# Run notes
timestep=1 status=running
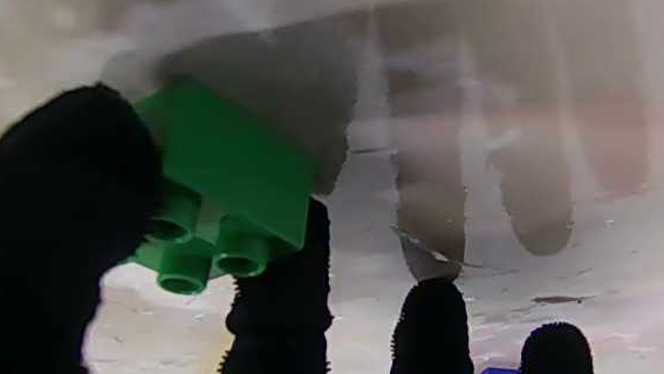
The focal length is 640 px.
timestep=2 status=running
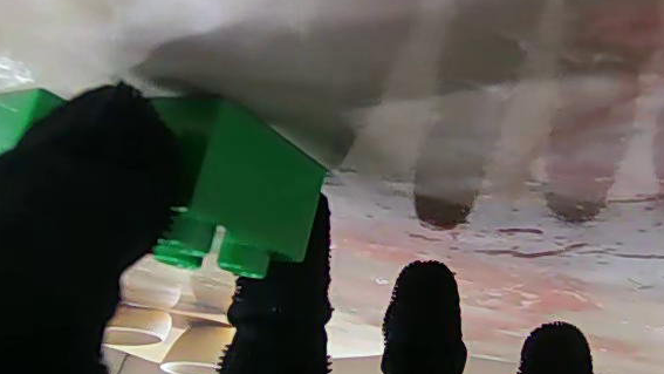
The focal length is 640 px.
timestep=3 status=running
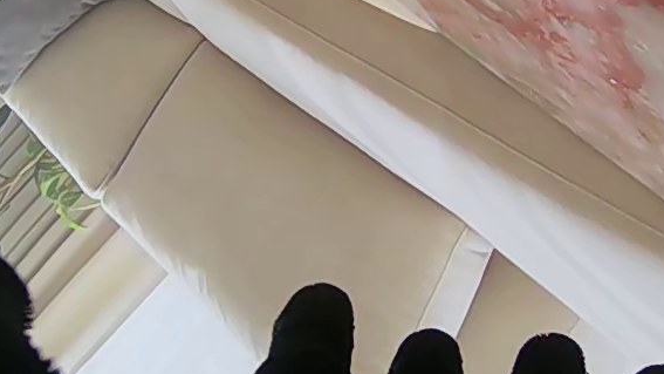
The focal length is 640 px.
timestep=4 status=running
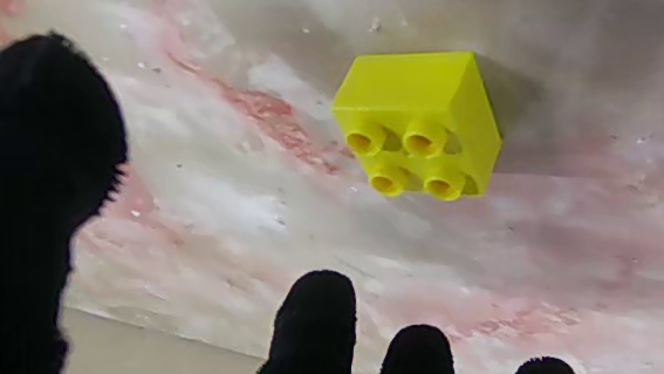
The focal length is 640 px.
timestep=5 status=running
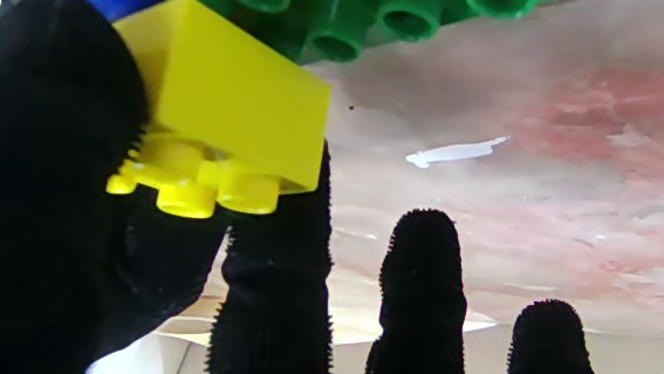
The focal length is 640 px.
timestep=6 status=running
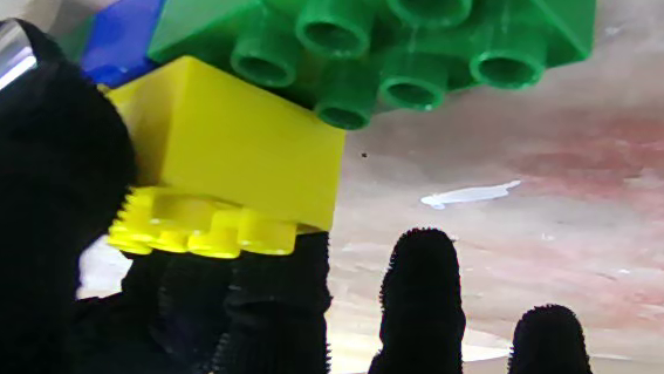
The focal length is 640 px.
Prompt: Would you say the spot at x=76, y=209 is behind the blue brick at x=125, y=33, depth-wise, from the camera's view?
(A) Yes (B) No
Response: (B)

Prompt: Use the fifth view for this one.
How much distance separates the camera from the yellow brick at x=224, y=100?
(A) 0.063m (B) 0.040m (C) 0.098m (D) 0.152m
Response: (C)

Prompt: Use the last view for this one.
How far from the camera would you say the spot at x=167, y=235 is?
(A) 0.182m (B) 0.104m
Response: (B)

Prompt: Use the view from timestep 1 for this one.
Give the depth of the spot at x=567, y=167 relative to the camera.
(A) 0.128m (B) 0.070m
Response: (A)

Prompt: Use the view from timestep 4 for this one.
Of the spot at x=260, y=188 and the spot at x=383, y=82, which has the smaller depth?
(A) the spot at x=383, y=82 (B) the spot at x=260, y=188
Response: (A)

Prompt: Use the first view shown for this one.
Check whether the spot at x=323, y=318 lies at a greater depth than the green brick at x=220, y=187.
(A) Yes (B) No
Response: (A)

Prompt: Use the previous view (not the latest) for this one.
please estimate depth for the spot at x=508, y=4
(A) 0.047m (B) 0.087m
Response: (B)

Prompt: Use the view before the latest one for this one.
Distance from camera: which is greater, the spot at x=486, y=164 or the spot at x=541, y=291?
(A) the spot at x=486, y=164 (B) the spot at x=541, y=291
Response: (B)

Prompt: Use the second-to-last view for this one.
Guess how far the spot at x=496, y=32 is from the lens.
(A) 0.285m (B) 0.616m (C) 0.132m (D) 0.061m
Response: (C)

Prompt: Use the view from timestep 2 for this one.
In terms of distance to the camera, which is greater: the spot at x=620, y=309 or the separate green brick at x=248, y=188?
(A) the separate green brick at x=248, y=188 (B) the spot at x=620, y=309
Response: (B)

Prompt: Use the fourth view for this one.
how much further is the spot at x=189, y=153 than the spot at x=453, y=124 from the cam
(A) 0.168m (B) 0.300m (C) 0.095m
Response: (C)

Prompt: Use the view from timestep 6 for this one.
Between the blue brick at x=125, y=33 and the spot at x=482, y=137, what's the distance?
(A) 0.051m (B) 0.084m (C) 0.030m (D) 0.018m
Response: (B)

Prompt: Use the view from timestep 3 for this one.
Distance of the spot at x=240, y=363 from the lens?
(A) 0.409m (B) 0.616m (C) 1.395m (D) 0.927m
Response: (B)

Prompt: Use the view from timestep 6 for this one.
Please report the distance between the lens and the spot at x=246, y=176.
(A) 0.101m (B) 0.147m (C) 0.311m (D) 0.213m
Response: (A)

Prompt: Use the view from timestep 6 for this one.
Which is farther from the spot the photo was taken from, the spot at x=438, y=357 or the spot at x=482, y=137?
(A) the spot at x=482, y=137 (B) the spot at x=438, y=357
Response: (A)

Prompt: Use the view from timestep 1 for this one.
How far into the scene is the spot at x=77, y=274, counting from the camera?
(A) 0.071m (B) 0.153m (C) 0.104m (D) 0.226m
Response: (A)

